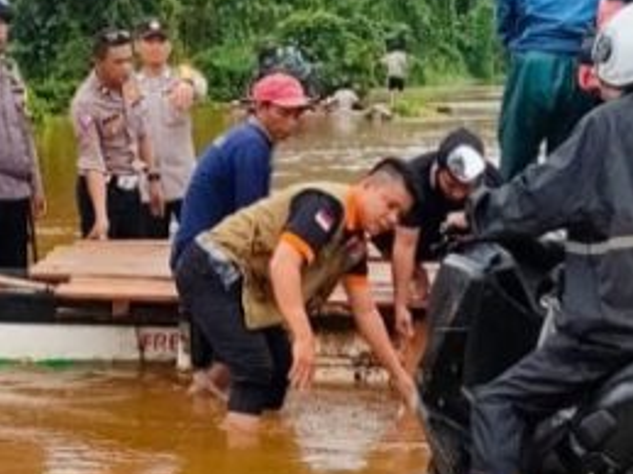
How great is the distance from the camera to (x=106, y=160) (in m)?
10.2

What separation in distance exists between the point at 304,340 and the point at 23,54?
25.3 meters

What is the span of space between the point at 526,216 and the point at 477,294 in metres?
0.63

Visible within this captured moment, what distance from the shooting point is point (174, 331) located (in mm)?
8546

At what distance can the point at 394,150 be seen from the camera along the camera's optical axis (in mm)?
25351

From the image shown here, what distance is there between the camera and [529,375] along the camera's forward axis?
5333mm

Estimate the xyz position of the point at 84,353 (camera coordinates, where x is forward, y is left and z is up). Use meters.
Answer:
(8.62, 1.05, -0.52)

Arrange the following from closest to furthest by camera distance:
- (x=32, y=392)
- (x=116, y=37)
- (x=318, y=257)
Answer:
(x=318, y=257) → (x=32, y=392) → (x=116, y=37)

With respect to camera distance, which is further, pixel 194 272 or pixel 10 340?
pixel 10 340

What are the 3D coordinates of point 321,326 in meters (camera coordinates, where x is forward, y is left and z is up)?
(8.24, -0.02, -0.39)

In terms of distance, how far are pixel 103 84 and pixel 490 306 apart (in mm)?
4600

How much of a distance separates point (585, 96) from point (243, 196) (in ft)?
4.65

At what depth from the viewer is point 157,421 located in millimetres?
7722

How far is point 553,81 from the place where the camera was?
7.20 m

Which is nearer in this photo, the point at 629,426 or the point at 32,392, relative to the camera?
the point at 629,426

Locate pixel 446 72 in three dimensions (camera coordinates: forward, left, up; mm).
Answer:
(49046, -3352, 4266)

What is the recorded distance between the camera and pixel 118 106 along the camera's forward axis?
390 inches

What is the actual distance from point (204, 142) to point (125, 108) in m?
17.9

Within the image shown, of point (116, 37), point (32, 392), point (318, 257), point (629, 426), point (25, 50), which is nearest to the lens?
point (629, 426)

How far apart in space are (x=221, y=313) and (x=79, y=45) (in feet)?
78.3

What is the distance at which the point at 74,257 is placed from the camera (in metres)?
9.21

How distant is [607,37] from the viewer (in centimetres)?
529

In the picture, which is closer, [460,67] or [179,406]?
[179,406]
